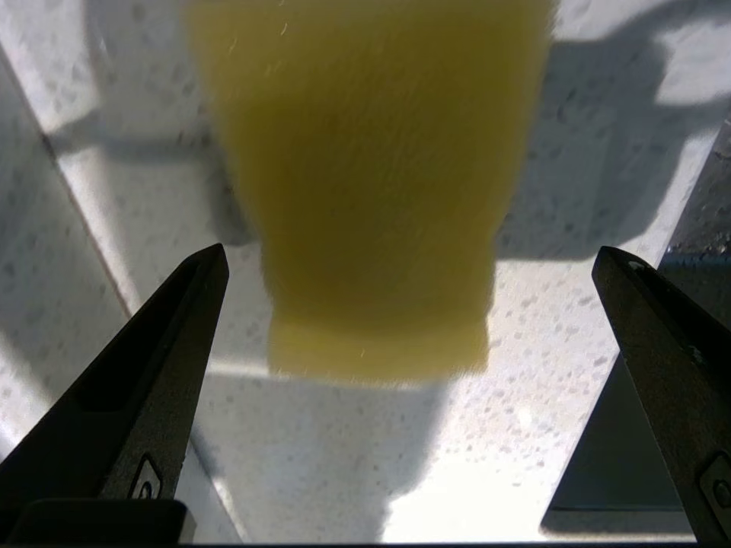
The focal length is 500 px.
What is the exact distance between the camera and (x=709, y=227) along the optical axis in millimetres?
375

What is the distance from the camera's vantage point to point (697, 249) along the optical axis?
38.5 centimetres

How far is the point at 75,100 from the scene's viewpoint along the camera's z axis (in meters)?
0.139

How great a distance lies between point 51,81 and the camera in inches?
5.43
